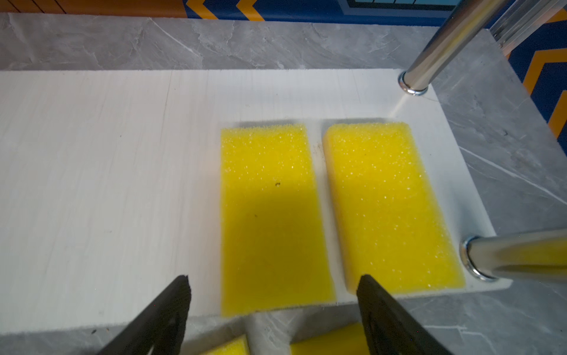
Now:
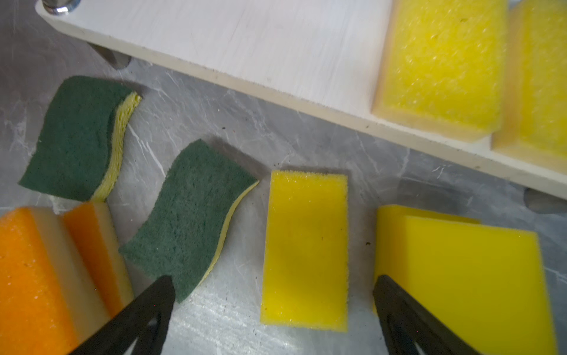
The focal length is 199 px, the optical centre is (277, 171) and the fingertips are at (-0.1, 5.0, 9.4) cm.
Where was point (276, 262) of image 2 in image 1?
out of view
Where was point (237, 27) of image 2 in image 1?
[53, 251]
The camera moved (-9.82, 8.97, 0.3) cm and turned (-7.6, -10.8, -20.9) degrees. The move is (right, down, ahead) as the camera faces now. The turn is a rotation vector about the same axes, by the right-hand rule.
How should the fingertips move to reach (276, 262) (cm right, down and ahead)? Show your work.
In image 1: out of view, so can't triangulate
Depth ≈ 15.9 cm
Right of the camera ≈ 0.0 cm
Down from the camera ≈ 6.7 cm
From the fingertips = (right, down, depth) - fingertips = (0.0, 6.7, 15.9) - (-0.1, 5.0, 9.4) = (0.1, 1.7, 6.5) cm
Between the fingers? no
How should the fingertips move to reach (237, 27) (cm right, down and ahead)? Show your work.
In image 1: (53, 251)
Lens distortion: small, but non-square pixels can throw off triangulation
Depth ≈ 16.2 cm
Right of the camera ≈ -3.2 cm
Down from the camera ≈ -11.0 cm
From the fingertips = (right, down, depth) - fingertips = (-3.2, -11.0, 16.2) - (-0.1, 5.0, 9.4) = (-3.1, -16.0, 6.8) cm
Between the fingers? no
